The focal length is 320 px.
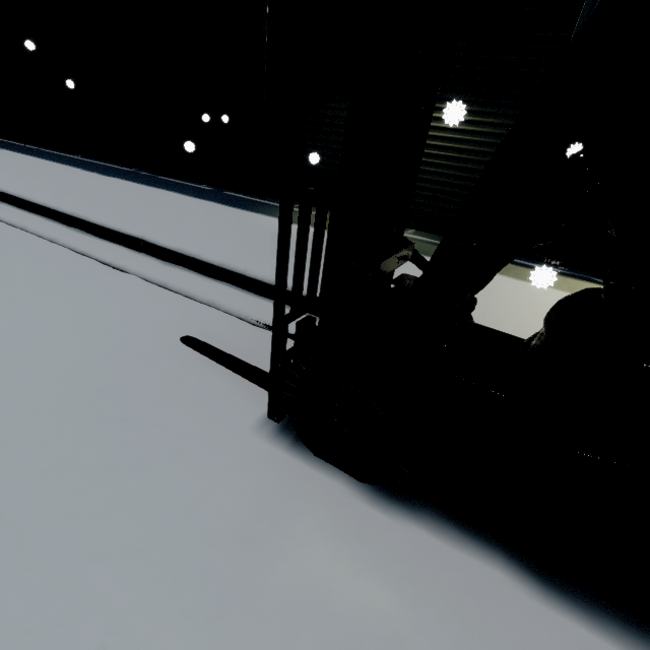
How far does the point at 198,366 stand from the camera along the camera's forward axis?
2.29 metres

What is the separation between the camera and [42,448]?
62.9 inches

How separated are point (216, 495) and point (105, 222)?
156 inches

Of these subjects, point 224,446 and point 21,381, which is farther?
point 21,381

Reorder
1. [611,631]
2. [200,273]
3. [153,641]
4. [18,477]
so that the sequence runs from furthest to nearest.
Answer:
[200,273], [18,477], [611,631], [153,641]

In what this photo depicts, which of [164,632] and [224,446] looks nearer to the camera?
[164,632]

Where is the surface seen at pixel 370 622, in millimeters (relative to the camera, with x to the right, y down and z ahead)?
(163, 1074, 1175)

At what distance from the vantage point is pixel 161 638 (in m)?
1.06

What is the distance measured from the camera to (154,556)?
49.8 inches

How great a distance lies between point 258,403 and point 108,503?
0.88 metres

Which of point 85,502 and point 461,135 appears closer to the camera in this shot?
point 85,502

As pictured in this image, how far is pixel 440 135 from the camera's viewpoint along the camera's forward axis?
18.4 feet

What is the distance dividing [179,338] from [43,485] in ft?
4.19

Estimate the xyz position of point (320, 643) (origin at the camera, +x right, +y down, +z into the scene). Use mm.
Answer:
(-15, 1078, 1101)

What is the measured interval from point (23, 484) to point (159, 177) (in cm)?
850

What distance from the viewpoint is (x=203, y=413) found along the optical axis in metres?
1.92

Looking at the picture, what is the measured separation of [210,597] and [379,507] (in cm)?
78

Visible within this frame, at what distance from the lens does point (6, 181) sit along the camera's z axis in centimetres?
534

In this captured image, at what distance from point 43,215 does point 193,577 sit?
5481 mm

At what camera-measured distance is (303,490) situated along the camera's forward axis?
1.58 metres

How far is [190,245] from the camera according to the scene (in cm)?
368

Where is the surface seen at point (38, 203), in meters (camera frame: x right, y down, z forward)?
(-4.01, -1.70, 4.55)

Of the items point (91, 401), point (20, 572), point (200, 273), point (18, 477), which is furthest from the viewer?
point (200, 273)
